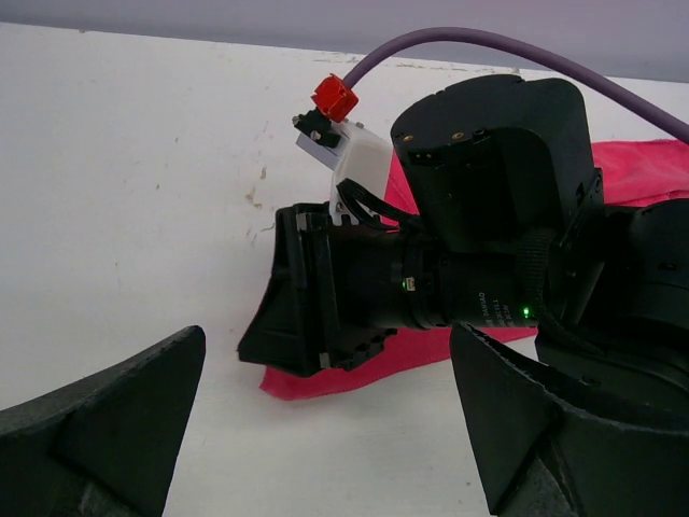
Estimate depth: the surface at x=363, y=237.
Approximately 238 mm.
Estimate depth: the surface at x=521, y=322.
Approximately 187 mm.
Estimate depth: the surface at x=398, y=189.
Approximately 460 mm.
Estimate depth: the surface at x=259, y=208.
Approximately 430 mm.
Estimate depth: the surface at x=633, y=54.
Approximately 604 mm.
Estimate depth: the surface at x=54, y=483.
Approximately 71 mm.
